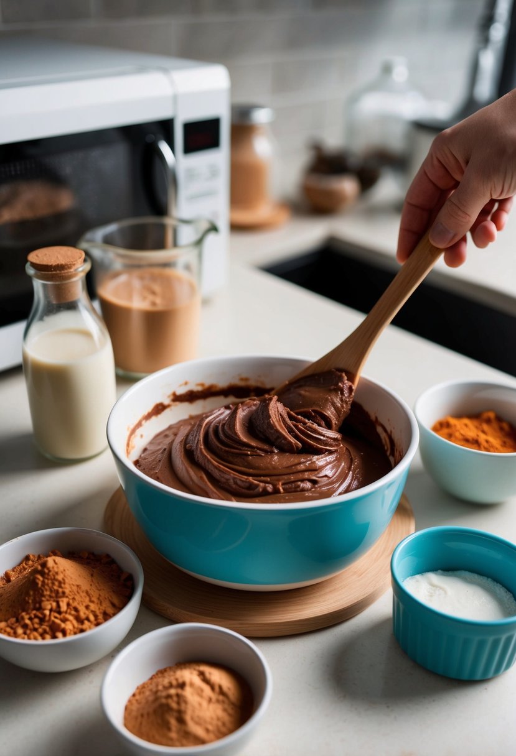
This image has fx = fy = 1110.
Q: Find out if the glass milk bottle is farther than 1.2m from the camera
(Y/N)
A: N
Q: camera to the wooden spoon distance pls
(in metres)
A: 0.840
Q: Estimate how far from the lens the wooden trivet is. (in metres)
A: 0.749
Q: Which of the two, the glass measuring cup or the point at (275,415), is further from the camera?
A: glass measuring cup
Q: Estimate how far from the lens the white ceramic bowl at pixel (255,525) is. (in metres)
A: 0.697
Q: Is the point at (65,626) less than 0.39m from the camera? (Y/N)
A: N
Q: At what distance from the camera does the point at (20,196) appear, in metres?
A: 0.949
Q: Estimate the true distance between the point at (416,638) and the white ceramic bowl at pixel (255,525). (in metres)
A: 0.126
